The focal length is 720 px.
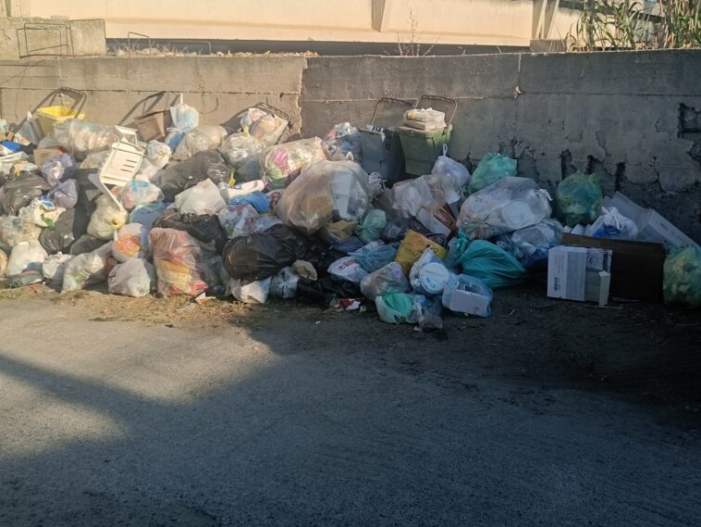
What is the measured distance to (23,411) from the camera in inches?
150

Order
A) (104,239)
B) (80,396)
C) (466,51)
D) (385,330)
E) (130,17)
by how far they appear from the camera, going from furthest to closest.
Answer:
(466,51), (130,17), (104,239), (385,330), (80,396)

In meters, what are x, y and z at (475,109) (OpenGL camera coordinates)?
(1.17, 1.43, -6.62)

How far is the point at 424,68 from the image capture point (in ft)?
22.7

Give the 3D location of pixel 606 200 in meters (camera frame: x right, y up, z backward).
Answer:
(2.10, 0.52, -5.80)

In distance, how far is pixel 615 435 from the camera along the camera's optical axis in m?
3.20

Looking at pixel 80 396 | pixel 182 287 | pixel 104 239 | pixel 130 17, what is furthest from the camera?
pixel 130 17

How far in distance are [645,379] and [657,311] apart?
3.44 ft

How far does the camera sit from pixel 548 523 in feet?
8.35

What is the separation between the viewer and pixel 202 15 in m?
14.2

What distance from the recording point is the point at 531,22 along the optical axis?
2293 cm

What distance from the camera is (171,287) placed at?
19.1ft

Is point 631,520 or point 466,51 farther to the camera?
point 466,51

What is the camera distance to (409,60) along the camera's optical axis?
6.99 m

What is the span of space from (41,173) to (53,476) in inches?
217

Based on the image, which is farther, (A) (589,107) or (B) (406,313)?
(A) (589,107)

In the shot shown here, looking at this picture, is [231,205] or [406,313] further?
[231,205]

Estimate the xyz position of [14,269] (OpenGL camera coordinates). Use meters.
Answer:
(-3.00, -0.05, -6.57)

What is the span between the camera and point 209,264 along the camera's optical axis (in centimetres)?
593

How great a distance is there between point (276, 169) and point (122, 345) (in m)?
2.68

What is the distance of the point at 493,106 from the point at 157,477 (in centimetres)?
468

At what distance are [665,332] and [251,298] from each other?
9.69 ft

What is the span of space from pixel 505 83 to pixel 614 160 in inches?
49.1
